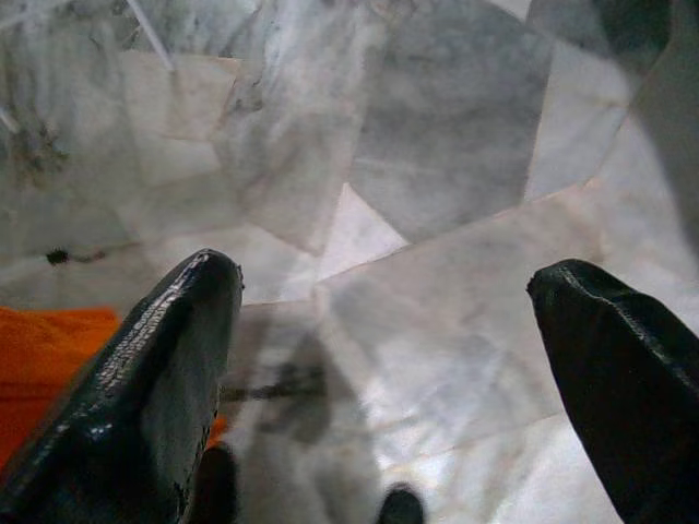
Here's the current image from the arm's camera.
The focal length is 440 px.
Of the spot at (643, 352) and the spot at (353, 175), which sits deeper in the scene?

spot at (353, 175)

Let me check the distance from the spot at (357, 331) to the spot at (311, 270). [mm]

135

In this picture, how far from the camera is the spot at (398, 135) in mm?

802

